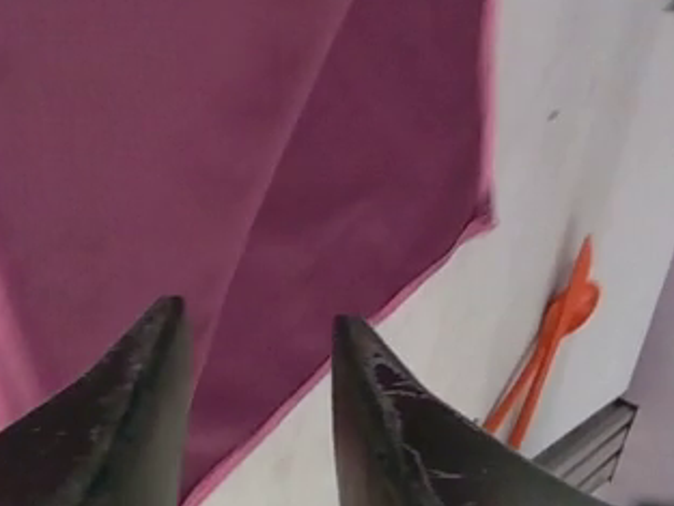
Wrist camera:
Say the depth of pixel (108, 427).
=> I'd say 93 millimetres.
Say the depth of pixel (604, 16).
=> I'd say 491 millimetres.
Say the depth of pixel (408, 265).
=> I'd say 391 millimetres.
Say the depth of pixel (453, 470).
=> I'd say 85 millimetres.
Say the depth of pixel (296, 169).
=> I'd say 303 millimetres.
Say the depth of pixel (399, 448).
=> I'd say 90 millimetres.
